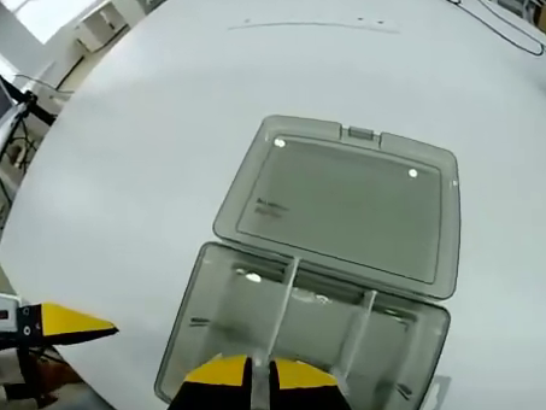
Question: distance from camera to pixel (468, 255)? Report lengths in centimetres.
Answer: 16 centimetres

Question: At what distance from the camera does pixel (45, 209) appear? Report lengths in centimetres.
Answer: 32 centimetres

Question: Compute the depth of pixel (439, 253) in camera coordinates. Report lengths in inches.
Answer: 6 inches

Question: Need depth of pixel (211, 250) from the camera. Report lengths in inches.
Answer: 6 inches

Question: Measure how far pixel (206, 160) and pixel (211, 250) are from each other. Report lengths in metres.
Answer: 0.12 metres

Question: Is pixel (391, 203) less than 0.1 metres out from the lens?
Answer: no

